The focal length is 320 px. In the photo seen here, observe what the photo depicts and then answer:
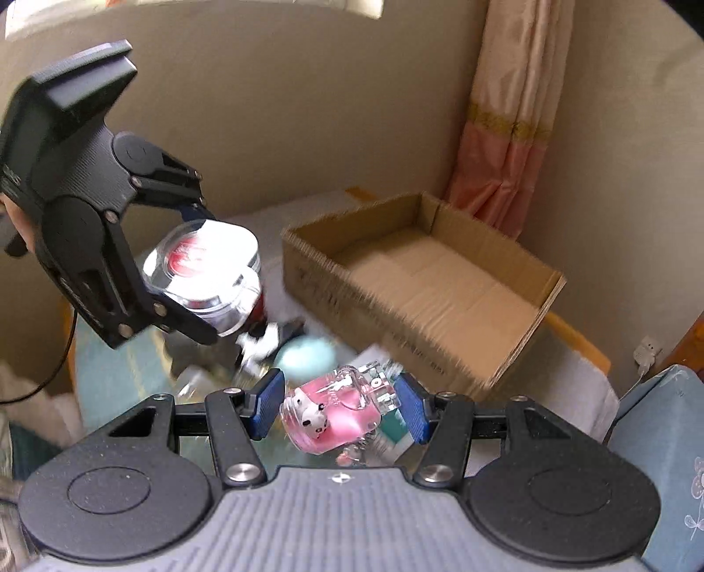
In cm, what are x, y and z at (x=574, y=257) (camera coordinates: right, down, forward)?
(81.0, -15.8, 90.9)

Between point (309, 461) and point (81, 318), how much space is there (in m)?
0.32

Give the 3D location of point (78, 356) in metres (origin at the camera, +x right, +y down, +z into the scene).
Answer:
(-0.288, 0.059, 0.281)

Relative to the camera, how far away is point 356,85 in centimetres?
53.1

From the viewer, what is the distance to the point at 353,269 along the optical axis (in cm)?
39.8

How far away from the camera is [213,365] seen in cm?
26.9

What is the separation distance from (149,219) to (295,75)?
33.3cm

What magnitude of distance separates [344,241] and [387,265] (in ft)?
0.20

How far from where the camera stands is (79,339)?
0.30m

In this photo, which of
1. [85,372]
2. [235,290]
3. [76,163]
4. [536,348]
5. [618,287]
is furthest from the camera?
[618,287]

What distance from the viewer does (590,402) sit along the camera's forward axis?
301mm

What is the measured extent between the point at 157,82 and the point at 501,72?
0.73m

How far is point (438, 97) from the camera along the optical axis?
681 mm

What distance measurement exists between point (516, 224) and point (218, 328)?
94.5 centimetres

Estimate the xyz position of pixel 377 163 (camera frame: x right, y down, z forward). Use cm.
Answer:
(9.2, -32.3, 70.9)

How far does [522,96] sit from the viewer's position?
22.79 inches

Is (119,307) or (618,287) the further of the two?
(618,287)

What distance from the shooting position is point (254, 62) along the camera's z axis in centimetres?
39.3

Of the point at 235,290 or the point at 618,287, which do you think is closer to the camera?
the point at 235,290

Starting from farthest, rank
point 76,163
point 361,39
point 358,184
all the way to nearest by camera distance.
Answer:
point 358,184 → point 361,39 → point 76,163

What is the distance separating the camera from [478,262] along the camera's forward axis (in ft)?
1.44

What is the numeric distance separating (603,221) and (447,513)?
45.45 inches

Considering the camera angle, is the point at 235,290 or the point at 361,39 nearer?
the point at 235,290
